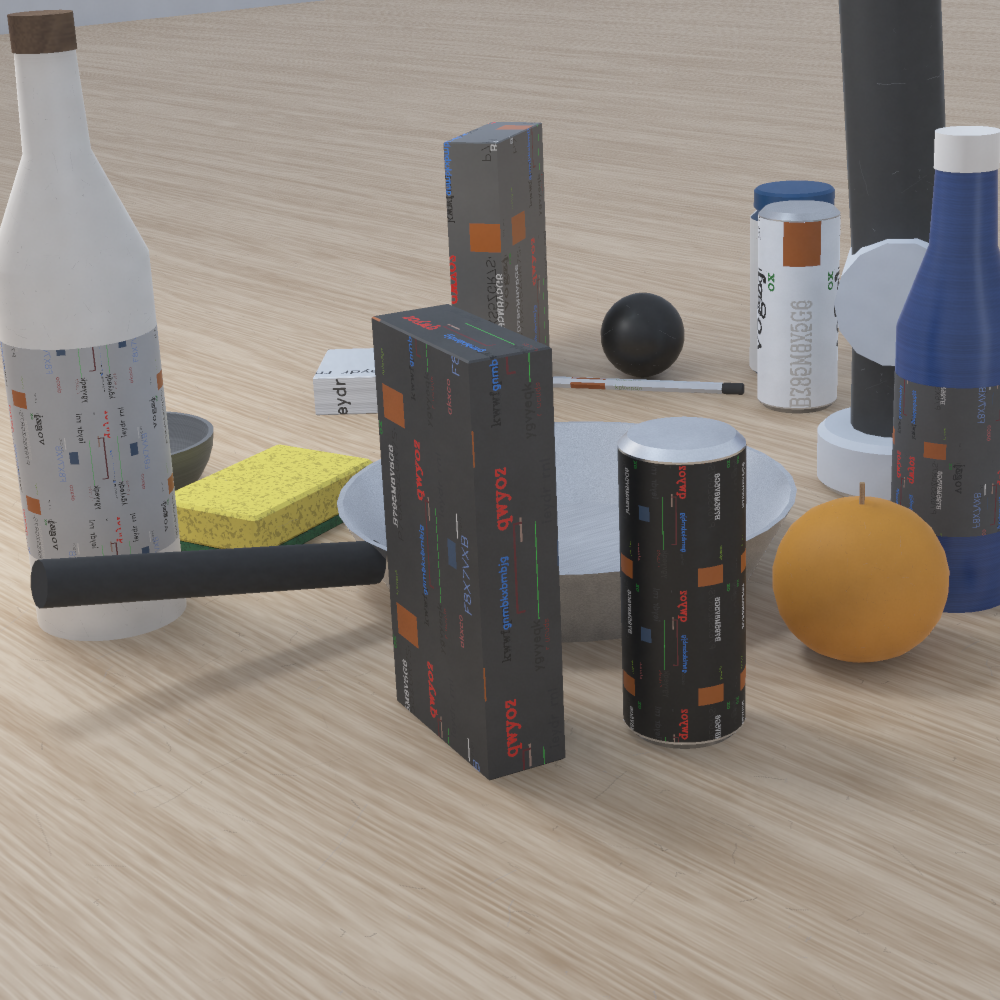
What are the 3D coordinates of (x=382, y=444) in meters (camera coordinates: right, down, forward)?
(-0.051, -0.024, 0.801)

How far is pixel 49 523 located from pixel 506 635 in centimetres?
27.5

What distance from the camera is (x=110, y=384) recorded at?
0.886m

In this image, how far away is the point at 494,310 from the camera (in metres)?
1.286

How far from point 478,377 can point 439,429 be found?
0.040m

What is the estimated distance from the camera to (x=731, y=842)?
71.5cm

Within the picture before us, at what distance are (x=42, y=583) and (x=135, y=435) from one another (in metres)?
0.109

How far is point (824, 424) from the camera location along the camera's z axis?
3.589 ft

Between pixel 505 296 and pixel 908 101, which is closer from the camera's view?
pixel 908 101

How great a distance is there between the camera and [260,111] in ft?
9.092

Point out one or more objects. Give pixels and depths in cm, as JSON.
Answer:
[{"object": "bottle", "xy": [955, 371], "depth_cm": 87.3}, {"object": "can", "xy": [798, 305], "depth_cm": 120.5}]

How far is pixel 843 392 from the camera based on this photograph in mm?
1275

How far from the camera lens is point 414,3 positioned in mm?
4519

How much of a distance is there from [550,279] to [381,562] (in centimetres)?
77.0

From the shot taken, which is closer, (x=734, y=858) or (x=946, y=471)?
(x=734, y=858)

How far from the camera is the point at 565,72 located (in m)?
3.070

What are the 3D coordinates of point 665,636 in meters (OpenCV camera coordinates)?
(0.069, 0.057, 0.770)
